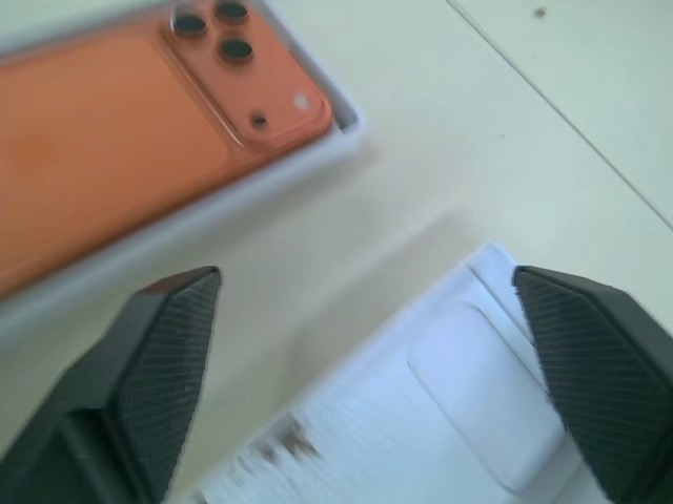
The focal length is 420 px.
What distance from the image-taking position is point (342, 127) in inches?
7.06

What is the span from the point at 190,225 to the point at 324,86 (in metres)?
0.089

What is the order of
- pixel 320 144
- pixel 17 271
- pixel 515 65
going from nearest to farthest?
pixel 17 271 < pixel 320 144 < pixel 515 65

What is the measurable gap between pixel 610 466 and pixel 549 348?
2.4 cm

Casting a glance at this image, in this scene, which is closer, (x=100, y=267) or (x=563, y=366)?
(x=563, y=366)

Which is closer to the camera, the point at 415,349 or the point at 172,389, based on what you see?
the point at 172,389

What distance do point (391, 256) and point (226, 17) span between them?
0.395 feet

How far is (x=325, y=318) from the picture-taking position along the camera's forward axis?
154mm

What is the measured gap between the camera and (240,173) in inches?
6.04

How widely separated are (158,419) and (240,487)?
0.073 meters

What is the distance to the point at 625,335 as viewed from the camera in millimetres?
65

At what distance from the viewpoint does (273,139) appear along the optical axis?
6.20 inches

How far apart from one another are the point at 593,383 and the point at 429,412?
0.082 metres

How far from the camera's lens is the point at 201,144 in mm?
152

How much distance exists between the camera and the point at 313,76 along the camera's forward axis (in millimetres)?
186

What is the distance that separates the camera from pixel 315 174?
7.00 inches

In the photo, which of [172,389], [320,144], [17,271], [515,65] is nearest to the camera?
[172,389]

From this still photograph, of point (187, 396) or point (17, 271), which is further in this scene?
point (17, 271)

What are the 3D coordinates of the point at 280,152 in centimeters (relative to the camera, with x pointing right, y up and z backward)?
(-2.0, 3.8, -16.0)

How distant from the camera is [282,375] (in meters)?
0.143

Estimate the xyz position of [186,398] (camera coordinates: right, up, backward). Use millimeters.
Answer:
(-27, -28, -78)

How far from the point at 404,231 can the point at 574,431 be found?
109 millimetres

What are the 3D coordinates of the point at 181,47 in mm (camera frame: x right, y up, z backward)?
(-60, 82, -166)
